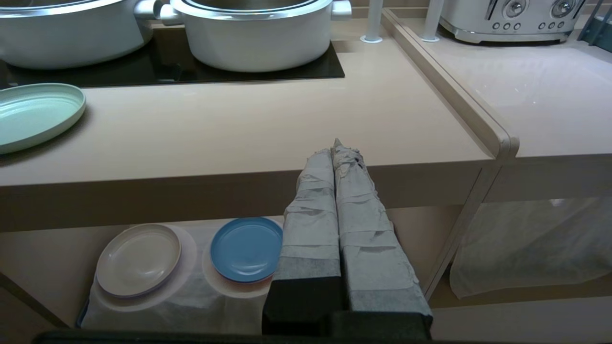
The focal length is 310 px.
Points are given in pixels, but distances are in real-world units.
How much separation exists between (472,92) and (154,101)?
0.543 m

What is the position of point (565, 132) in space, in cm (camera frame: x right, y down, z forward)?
(39.6, -6.4, 46.6)

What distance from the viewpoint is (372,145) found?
1.452ft

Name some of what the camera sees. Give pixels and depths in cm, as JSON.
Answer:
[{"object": "cream plate", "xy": [138, 260], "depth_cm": 76.1}, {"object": "counter", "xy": [267, 129], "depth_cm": 47.2}, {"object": "blue plate", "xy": [247, 248], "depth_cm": 78.6}, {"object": "white cloth", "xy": [191, 291], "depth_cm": 71.2}]

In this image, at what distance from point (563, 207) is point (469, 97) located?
41.5 cm

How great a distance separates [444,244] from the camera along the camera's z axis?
0.568 m

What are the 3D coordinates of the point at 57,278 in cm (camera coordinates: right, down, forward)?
(-53.9, 22.6, 66.0)

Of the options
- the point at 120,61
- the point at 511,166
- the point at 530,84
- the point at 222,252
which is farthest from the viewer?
the point at 222,252

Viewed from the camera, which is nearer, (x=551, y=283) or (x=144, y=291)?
(x=144, y=291)

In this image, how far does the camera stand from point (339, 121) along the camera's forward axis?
0.488 metres

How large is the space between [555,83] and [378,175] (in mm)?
459

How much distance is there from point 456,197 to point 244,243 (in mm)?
532

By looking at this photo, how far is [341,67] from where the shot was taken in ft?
2.098

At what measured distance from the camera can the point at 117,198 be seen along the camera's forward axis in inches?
16.06

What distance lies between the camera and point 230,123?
0.484 metres

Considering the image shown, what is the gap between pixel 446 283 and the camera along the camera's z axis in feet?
2.610

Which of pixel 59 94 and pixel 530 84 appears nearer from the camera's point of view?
pixel 59 94

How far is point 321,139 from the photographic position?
45.0 cm
